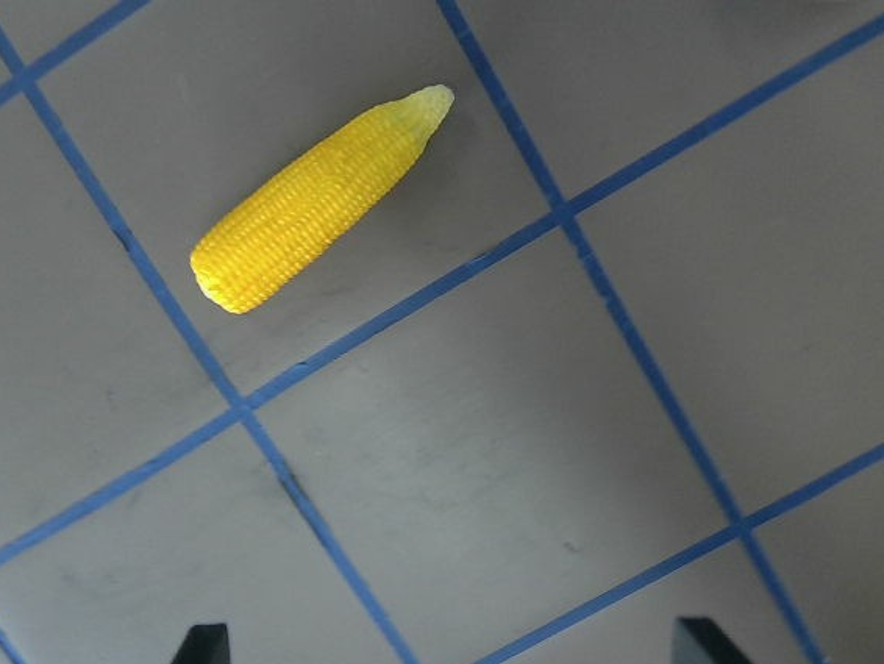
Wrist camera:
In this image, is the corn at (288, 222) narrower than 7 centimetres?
Yes
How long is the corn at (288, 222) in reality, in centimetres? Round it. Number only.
18
